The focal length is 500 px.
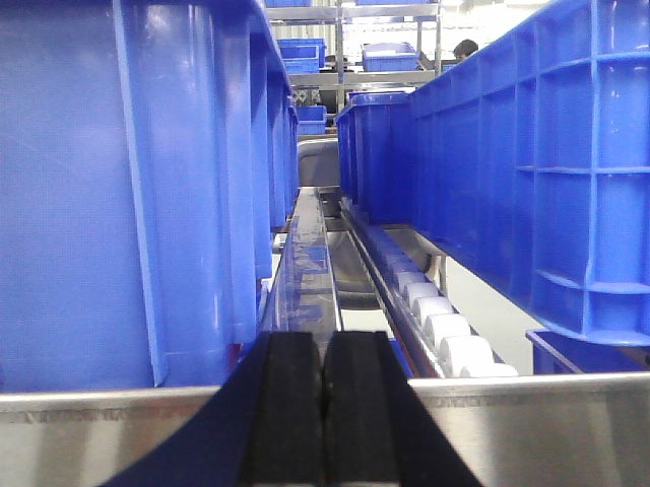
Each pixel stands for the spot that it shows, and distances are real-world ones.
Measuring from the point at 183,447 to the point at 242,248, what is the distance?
0.17 metres

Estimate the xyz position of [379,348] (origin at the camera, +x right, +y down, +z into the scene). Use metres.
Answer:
(0.013, 0.025, 0.099)

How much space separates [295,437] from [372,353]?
0.03m

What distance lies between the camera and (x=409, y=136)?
2.071 ft

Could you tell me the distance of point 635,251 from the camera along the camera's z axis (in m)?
0.23

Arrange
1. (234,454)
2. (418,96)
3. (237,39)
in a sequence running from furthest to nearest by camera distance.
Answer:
1. (418,96)
2. (237,39)
3. (234,454)

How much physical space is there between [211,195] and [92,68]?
6.8 centimetres

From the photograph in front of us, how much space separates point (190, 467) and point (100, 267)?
0.501ft

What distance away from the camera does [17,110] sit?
200 mm

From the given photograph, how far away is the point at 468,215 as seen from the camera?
0.40m

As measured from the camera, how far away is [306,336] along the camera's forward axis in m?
0.10

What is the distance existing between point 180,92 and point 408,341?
22.3 centimetres

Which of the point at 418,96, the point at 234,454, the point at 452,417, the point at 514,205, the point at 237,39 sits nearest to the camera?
the point at 234,454

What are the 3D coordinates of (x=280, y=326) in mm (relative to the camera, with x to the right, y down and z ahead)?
(-18, 58, 277)

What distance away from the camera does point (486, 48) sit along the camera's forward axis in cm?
33.9

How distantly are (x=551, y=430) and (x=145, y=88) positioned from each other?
210 millimetres

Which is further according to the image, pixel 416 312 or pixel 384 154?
pixel 384 154

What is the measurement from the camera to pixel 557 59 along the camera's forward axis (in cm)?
24.0

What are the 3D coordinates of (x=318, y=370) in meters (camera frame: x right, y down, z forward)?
(0.001, 0.028, 0.093)

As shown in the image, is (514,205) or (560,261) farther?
(514,205)

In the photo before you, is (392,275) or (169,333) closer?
(169,333)

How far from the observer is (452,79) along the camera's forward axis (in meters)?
0.43

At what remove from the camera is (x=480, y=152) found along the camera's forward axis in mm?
370
